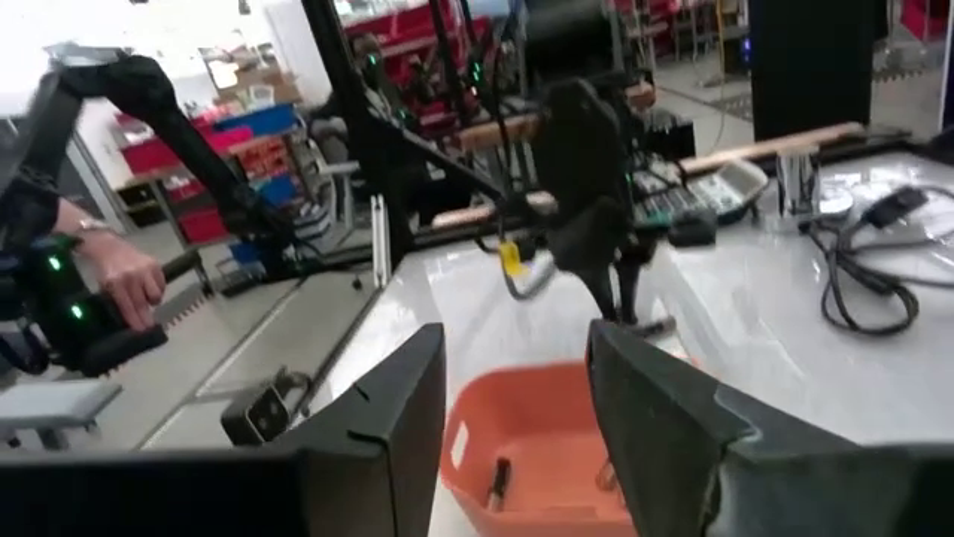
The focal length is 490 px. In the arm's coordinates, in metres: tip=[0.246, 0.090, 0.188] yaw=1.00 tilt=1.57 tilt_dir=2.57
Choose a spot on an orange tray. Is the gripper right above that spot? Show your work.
Orange tray: pixel (500, 478)
Spot straight below the gripper: below the picture
Error right in the picture ~ -0.042 m
Error up in the picture ~ 0.147 m
Picture right, in the arm's axes = (cos(yaw), sin(yaw)) = (cos(1.00), sin(1.00)) = (0.540, 0.841)
Picture up, in the arm's axes = (-sin(yaw), cos(yaw)) = (-0.841, 0.540)
Move = error right * picture right + error up * picture up = -0.042 * (0.540, 0.841) + 0.147 * (-0.841, 0.540) = (-0.146, 0.044) m
Target = tip + move = (0.246, 0.090) + (-0.146, 0.044) = (0.100, 0.134) m
Distance to move = sqrt((-0.146)**2 + 0.044**2) = 0.152 m
Lined up (within 0.02 m)? 0.152 >= 0.02, so no
